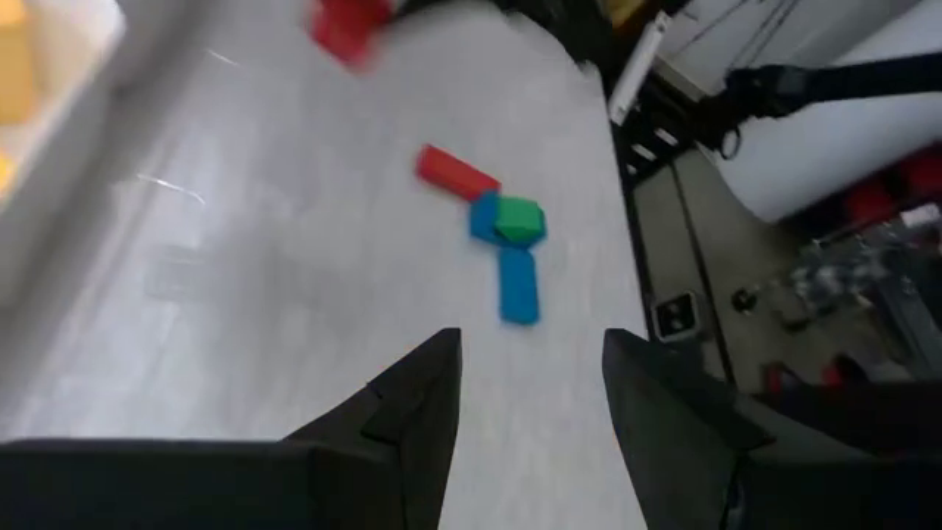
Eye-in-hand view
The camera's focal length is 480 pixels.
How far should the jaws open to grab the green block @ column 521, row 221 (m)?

Something like 0.039 m.

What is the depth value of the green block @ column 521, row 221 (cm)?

I'd estimate 38.4 cm.

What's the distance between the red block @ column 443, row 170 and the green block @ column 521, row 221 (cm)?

Roughly 7.6 cm.

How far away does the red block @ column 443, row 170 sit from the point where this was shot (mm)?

The depth is 386 mm.

